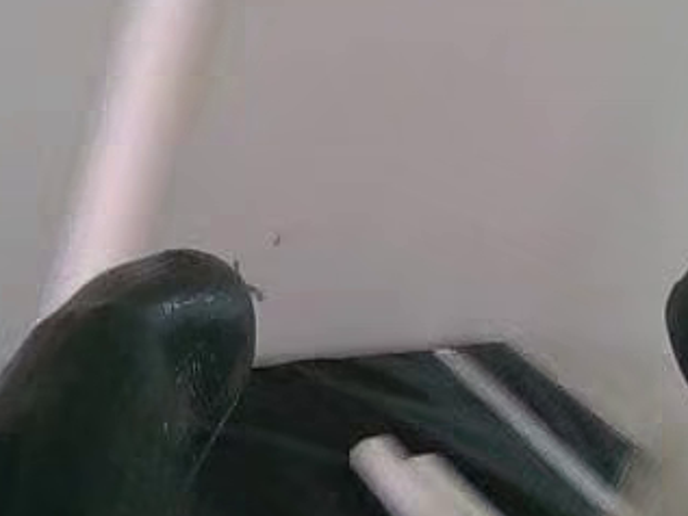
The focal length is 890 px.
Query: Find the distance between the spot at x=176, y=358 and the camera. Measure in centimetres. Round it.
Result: ~8 centimetres
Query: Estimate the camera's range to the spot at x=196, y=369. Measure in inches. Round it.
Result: ~3 inches
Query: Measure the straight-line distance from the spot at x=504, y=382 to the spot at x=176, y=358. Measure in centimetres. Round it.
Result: ~77 centimetres
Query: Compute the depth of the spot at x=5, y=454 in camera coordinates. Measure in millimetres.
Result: ~64 millimetres
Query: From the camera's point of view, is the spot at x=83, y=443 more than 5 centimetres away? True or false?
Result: true
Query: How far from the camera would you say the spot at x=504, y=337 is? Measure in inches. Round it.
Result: ~32 inches
